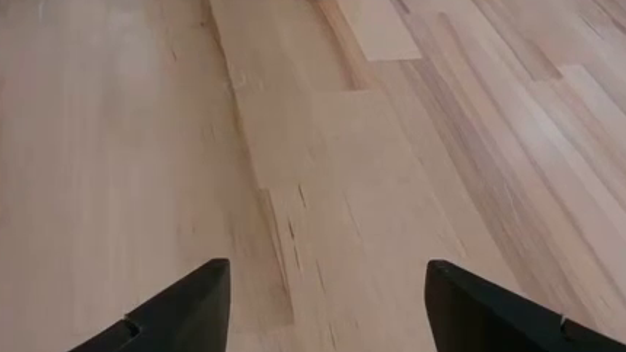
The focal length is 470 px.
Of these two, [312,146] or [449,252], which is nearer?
[449,252]

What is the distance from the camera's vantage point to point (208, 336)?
82 mm

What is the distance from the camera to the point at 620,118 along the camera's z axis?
32.5 centimetres

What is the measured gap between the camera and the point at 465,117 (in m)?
0.30

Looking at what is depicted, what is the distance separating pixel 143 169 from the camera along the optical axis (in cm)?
24.0

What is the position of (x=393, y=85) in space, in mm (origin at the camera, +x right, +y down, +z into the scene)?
(52, -58, 311)

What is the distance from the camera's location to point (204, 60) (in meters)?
0.30

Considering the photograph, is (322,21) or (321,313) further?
(322,21)

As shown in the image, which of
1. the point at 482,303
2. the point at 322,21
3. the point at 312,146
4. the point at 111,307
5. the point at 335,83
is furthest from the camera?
the point at 322,21

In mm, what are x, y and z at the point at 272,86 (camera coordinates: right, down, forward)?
(-25, -55, 293)

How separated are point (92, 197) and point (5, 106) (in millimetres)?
82

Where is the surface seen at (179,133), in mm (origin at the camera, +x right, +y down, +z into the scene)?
(-74, -24, 259)

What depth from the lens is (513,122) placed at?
30.6 centimetres

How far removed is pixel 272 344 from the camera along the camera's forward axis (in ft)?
0.64

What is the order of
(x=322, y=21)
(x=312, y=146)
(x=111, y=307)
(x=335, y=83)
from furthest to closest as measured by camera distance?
(x=322, y=21) → (x=335, y=83) → (x=312, y=146) → (x=111, y=307)

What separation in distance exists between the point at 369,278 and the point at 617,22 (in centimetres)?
33.6

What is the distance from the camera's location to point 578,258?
0.25 m

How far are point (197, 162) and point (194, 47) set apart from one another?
96 mm

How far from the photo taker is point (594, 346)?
0.219 ft

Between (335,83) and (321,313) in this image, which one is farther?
(335,83)

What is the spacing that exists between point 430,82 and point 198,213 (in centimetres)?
17.9

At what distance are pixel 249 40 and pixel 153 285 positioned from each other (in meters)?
0.18

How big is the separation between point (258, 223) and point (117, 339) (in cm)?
16.6
